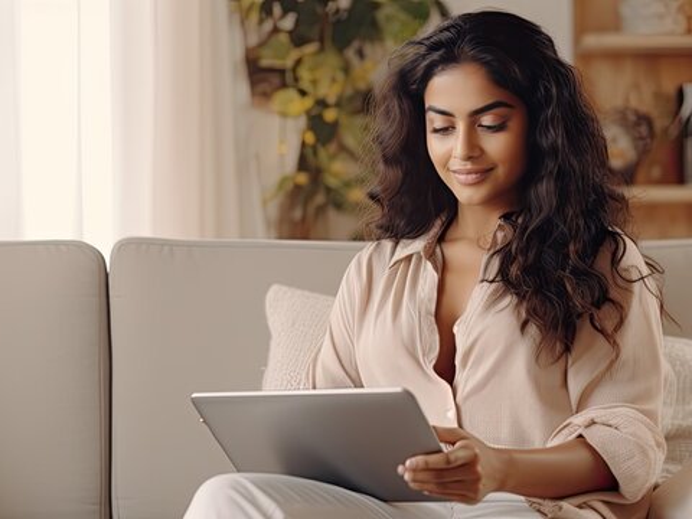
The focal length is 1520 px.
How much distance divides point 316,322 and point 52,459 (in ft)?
1.58

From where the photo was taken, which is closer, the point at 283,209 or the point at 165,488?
the point at 165,488

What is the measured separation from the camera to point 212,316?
246 cm

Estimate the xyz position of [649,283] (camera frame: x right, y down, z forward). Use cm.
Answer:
(39, 3, 195)

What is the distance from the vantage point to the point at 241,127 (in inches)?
166

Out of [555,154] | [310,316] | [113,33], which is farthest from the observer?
[113,33]

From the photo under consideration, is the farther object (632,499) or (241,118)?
(241,118)

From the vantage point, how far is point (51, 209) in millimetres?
3543

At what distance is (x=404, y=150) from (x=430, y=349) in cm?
29

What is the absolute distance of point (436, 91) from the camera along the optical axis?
6.52 feet

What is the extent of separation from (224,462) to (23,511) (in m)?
0.32

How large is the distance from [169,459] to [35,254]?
0.41 meters

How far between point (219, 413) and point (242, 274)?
0.76m

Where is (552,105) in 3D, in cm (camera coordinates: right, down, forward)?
(26, -20, 193)

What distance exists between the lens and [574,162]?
1942 millimetres

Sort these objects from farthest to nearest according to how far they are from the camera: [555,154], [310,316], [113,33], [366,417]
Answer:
1. [113,33]
2. [310,316]
3. [555,154]
4. [366,417]

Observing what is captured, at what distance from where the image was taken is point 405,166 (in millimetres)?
2118

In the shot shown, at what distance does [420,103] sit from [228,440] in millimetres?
565

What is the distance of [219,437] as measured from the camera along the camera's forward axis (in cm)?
184

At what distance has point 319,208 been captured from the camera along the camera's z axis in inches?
169

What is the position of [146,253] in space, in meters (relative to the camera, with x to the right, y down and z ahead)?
(-0.33, -0.01, 2.52)

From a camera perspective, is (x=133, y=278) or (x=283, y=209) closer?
(x=133, y=278)

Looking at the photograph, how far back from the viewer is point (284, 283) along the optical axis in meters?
2.49
